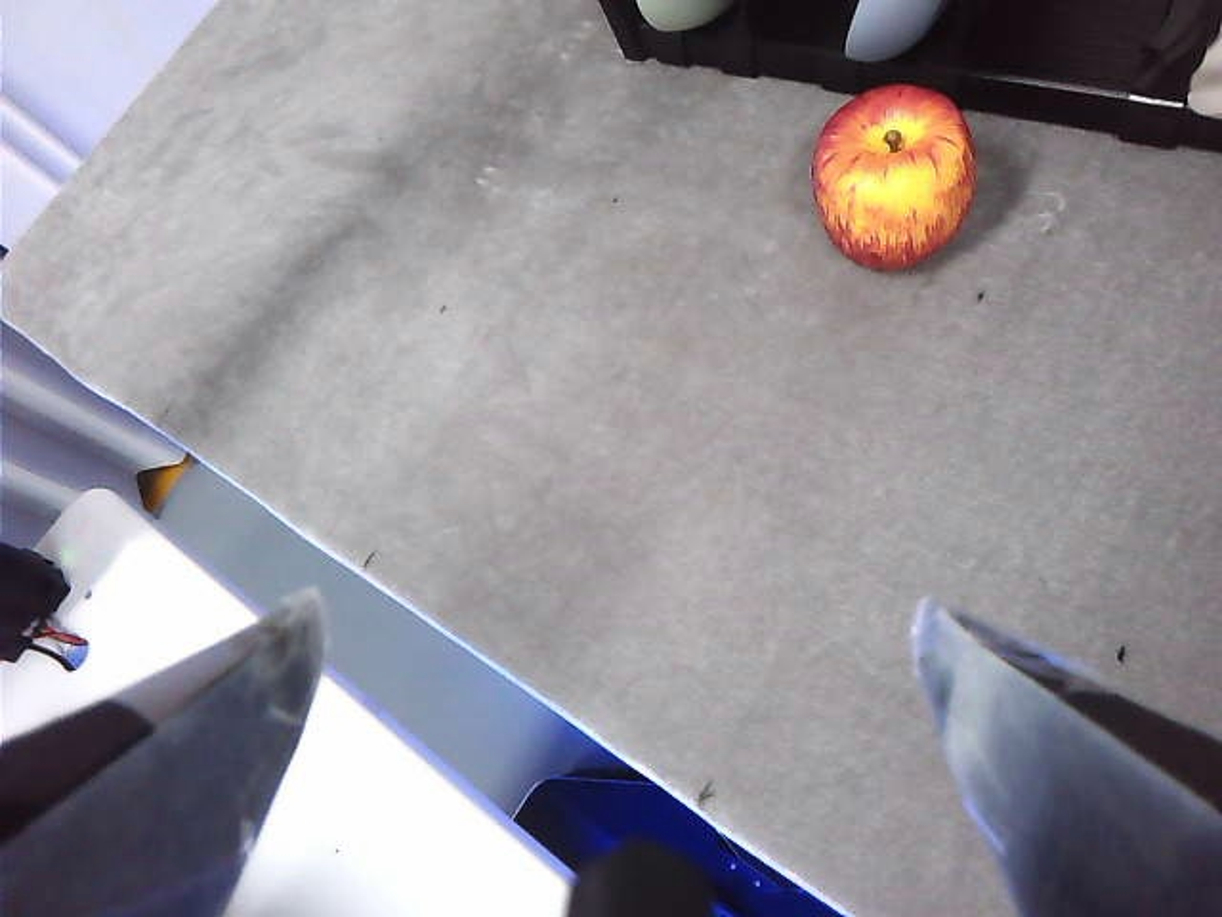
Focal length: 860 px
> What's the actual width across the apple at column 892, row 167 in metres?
0.067 meters
